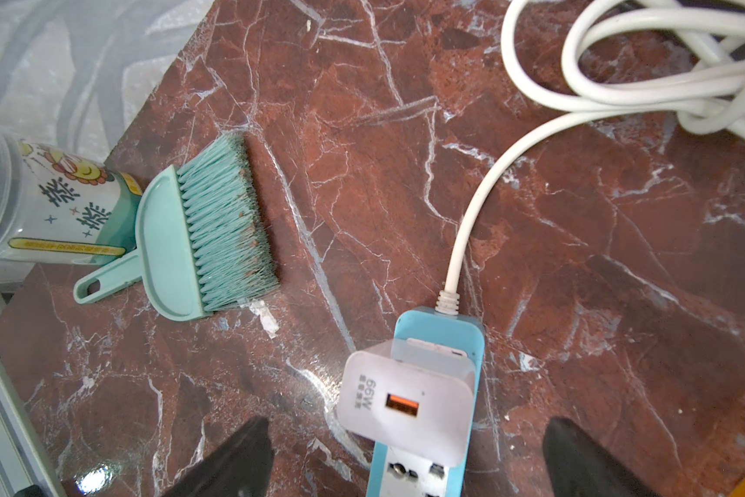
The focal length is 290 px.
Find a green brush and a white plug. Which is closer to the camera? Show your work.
Green brush: at (201, 259), depth ≈ 22.6 cm
White plug: at (407, 393), depth ≈ 10.9 cm
Compare the depths: 10.9 < 22.6
Closer to the camera: white plug
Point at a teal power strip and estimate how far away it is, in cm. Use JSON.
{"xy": [424, 324], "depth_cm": 16.0}
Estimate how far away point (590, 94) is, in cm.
15.2
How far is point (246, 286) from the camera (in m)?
0.211
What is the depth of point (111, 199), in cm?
23.0
